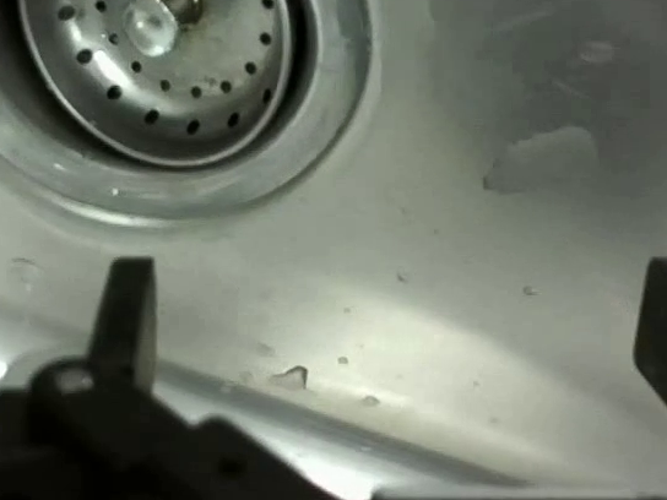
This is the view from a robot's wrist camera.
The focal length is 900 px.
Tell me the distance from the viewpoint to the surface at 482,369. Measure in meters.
Estimated at 0.296 meters.

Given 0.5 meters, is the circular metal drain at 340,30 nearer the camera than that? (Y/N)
Y

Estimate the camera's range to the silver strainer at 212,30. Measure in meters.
Somewhere near 0.225 meters.

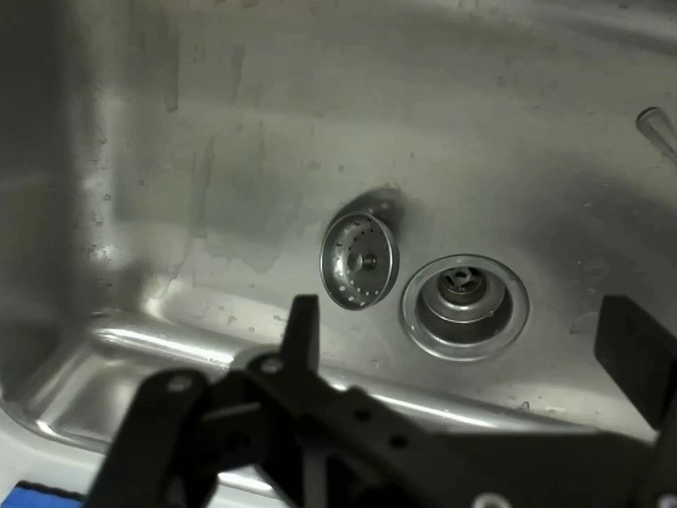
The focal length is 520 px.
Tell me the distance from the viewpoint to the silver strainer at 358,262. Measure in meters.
Estimated at 0.445 meters.

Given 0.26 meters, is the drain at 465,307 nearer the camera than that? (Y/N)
N

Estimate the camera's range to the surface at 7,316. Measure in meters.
Somewhere near 0.394 meters.

